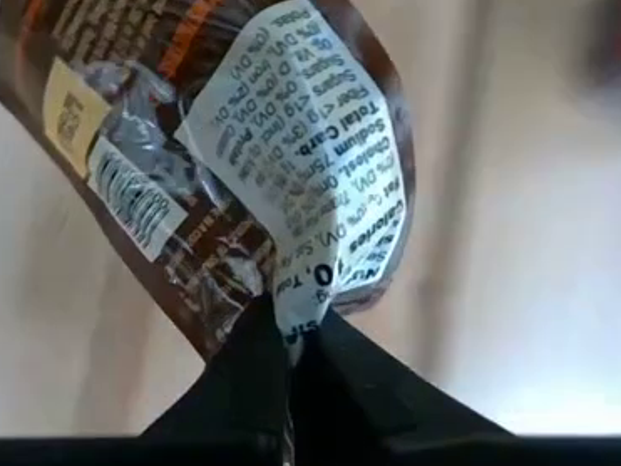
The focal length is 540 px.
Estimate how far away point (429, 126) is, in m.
0.364
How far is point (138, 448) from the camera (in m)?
0.034
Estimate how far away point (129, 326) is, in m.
0.283
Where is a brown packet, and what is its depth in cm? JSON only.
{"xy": [198, 82], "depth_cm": 10.4}
